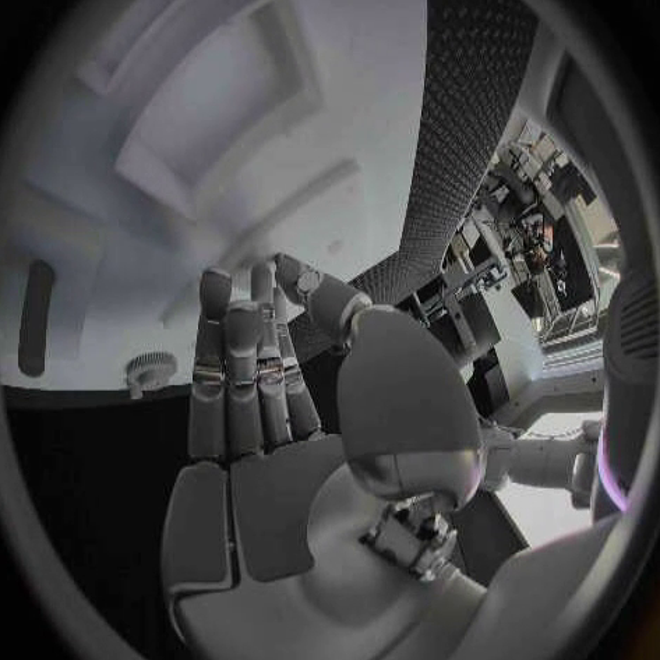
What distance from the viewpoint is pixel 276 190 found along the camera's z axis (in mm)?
92

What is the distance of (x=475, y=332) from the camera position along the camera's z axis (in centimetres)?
103.7

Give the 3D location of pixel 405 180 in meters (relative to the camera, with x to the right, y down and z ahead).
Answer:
(0.063, -0.099, 0.131)

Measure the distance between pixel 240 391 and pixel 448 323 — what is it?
4.494 ft

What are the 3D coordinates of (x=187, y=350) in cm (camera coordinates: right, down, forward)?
(-16.5, 2.0, 18.1)

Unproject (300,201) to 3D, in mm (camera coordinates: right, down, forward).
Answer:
(-17, -62, 102)

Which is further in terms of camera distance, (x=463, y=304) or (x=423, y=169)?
(x=463, y=304)

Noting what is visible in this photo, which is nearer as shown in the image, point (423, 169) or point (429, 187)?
point (423, 169)

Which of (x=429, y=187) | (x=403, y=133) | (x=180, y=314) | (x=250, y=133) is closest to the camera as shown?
(x=250, y=133)

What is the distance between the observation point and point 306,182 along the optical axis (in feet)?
0.316

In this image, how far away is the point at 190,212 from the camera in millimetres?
74

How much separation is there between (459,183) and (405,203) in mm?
95

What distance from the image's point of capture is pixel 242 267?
4.93 inches

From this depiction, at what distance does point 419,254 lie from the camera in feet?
1.023

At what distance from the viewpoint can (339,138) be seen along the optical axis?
82 mm

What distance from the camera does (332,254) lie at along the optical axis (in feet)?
0.568

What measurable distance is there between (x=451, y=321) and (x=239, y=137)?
1384 mm

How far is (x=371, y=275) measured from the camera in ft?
0.955

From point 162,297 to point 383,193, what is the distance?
18.2cm

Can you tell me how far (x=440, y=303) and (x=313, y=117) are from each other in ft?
4.262

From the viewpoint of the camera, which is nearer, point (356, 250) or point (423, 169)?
point (423, 169)

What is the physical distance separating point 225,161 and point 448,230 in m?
0.347

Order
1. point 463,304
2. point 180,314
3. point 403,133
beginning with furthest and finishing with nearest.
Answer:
1. point 463,304
2. point 180,314
3. point 403,133
